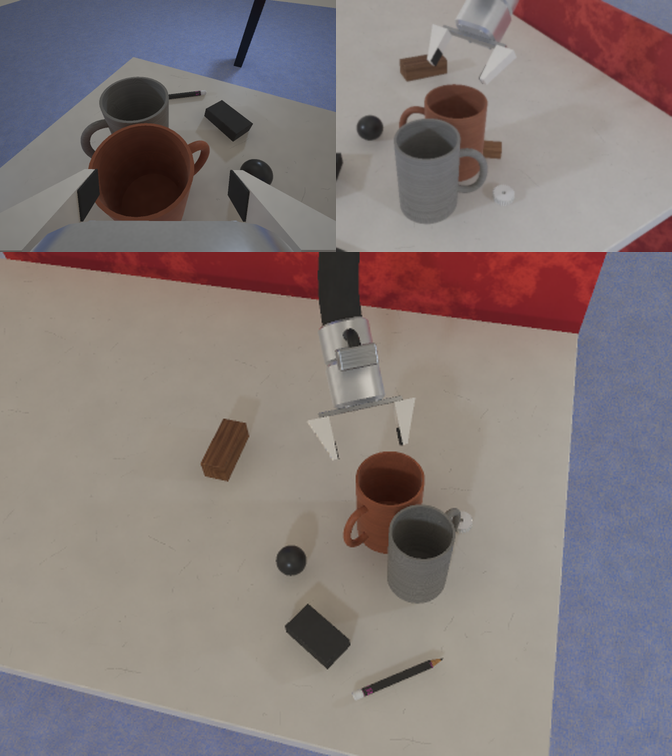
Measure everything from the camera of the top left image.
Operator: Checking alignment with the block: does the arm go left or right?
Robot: right
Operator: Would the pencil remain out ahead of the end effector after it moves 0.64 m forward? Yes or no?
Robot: no
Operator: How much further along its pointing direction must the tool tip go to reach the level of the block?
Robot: 0.19 m
